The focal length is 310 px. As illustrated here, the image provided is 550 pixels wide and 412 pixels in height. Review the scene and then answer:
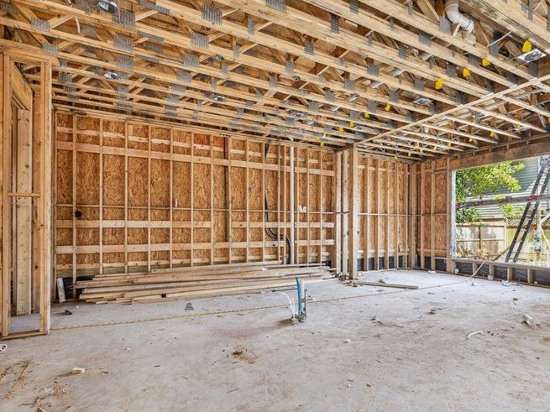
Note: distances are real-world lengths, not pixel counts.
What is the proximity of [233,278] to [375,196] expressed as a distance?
6.09m

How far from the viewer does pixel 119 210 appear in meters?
7.29

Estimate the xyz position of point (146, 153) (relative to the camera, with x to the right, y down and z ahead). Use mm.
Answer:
(-2996, -1198, 7487)

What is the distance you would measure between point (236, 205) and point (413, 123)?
485cm

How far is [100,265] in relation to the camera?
6918 millimetres

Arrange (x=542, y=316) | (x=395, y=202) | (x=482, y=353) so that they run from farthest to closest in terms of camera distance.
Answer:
(x=395, y=202) > (x=542, y=316) > (x=482, y=353)

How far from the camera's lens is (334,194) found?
31.7ft

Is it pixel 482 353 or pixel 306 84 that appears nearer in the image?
pixel 482 353

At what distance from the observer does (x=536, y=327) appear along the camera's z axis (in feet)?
14.4

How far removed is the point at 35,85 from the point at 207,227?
431cm

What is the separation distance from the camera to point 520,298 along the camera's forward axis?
6289 mm

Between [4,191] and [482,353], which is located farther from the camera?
[4,191]

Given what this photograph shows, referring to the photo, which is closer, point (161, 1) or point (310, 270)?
point (161, 1)

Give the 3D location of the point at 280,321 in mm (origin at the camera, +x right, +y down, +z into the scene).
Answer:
(94, 1887, 4869)

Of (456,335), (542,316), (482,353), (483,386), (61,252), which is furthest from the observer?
(61,252)

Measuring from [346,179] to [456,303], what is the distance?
4533mm

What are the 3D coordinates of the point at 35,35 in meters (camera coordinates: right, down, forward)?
(-3.23, -2.30, 4.50)

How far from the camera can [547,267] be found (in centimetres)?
763

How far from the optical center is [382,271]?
10405 mm

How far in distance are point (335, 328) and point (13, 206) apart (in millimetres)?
5803

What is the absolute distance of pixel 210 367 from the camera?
3233 millimetres

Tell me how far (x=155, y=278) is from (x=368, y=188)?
7268mm

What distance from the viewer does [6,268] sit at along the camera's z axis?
4306 millimetres
